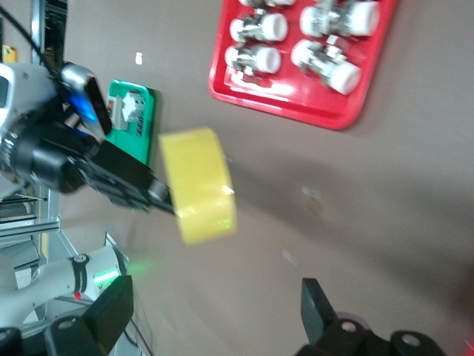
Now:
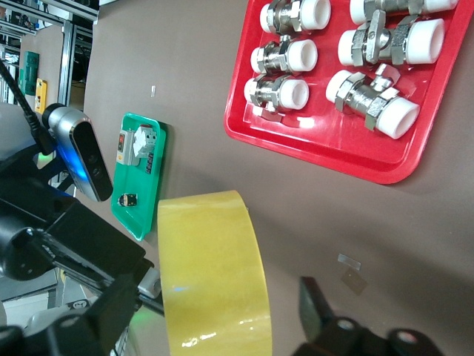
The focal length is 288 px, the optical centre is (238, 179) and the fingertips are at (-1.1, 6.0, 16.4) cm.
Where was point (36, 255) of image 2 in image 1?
[74, 176]
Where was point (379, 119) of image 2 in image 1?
[331, 79]
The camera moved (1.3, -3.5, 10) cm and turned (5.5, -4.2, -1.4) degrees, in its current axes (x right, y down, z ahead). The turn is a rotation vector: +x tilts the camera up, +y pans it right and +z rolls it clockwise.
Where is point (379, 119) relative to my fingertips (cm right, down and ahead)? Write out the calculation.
Match in image 1: (331, 79)
Lens distortion: small
Without the rotation = (331, 79) rotated by (-5.5, 4.2, 1.4) degrees = (354, 109)
Parallax in x = 354 - 379 = -25 px
Pixels from centre = 354 - 238 = 116 px
Depth = (focal length × move right - pixels from centre × move ahead) / parallax = (288 × 1.3 - 116 × 10) / (-25) = (374.4 - 1160) / (-25) = -785.6 / (-25) = 31.4 cm
Right of the camera = (x - centre x) × depth / focal length = (379 - 238) × 31.4 / 288 = 15.4 cm
Down from the camera = (y - centre y) × depth / focal length = (119 - 179) × 31.4 / 288 = -6.5 cm
Offset = (right, down, depth) - fingertips = (15.4, -6.5, 31.4) - (-1.1, 6.0, 16.4) = (16.5, -12.5, 15.0) cm
Would the fingertips close on that exact spot? no
